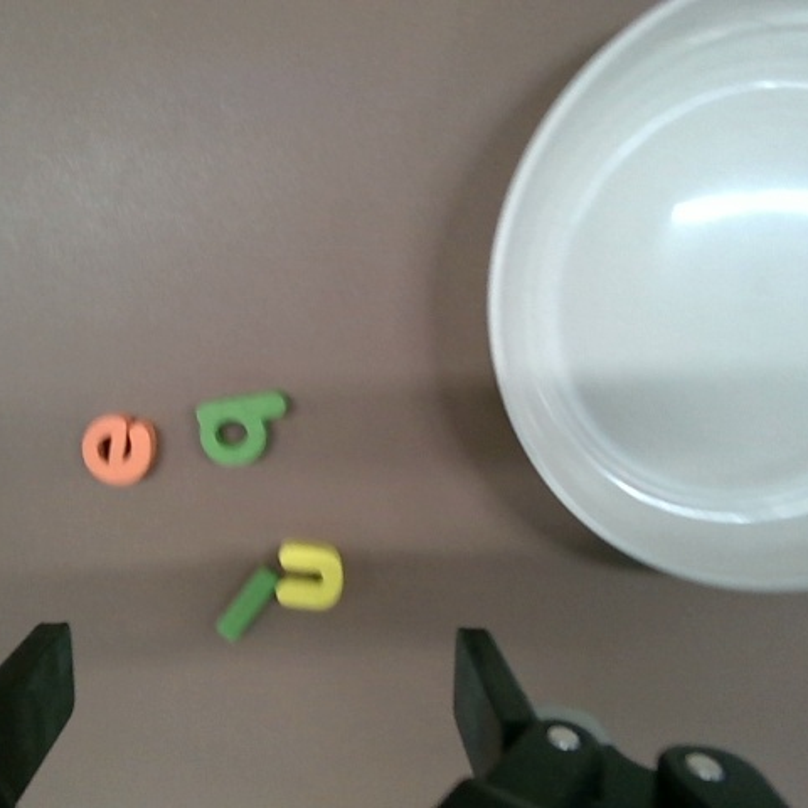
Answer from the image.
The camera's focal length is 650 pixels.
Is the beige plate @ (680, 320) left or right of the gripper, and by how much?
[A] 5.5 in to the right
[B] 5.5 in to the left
A
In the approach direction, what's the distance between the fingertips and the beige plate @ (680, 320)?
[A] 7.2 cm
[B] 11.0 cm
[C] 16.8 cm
A
